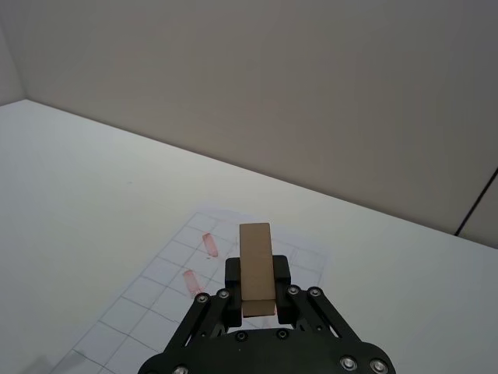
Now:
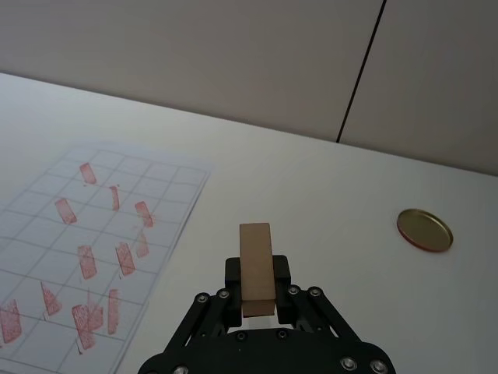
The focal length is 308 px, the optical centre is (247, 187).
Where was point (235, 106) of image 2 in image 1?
[346, 185]
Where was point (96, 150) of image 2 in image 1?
[216, 220]
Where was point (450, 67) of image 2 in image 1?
out of view
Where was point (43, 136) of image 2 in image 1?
[168, 199]
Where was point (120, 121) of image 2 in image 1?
[235, 190]
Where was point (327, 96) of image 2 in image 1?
[452, 189]
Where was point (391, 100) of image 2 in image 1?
out of view
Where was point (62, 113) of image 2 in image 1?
[184, 176]
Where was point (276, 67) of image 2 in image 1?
[400, 155]
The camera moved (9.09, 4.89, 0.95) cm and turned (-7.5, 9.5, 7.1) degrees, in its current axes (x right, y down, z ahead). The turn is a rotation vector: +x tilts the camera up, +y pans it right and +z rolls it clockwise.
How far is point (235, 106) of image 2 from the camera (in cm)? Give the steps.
Same point in image 1: (346, 185)
Lens distortion: small
Without the rotation = (346, 185) rotated by (7.5, -9.5, -7.1) degrees = (289, 136)
Disparity in x = 289 - 235 = 54 px
Pixels from centre = 289 - 247 = 42 px
Depth = (focal length · move right - pixels from centre · move ahead) / disparity = (308 · 9.09 - 42 · 0.95) / 54 = (2799.72 - 39.9) / 54 = 2759.82 / 54 = 51.1 cm
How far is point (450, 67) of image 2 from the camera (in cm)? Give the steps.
Same point in image 1: out of view, so can't triangulate
Estimated depth ≈ 39.2 cm
